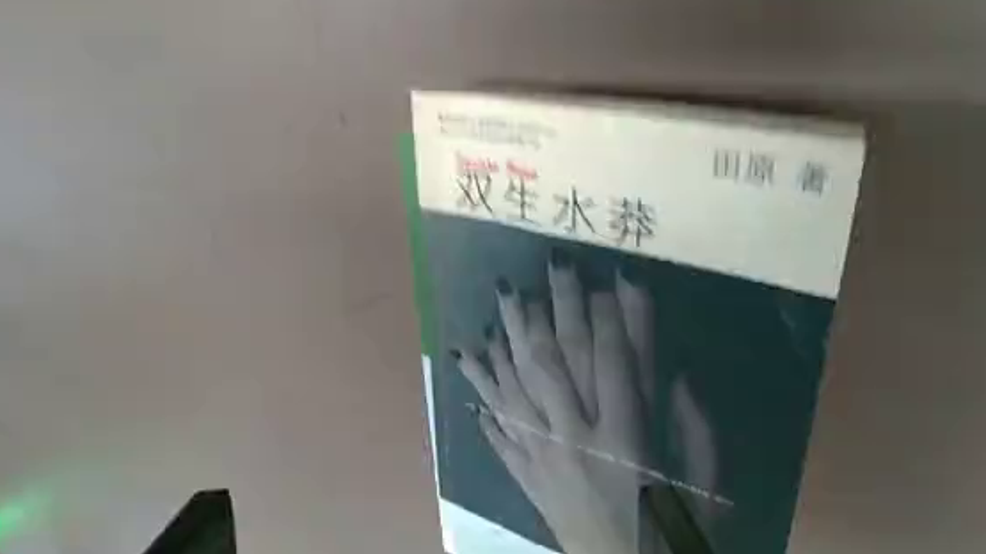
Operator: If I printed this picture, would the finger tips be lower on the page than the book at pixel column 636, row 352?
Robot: Yes
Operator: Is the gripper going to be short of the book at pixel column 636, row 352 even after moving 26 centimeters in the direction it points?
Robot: No
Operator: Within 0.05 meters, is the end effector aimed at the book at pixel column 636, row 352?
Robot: No
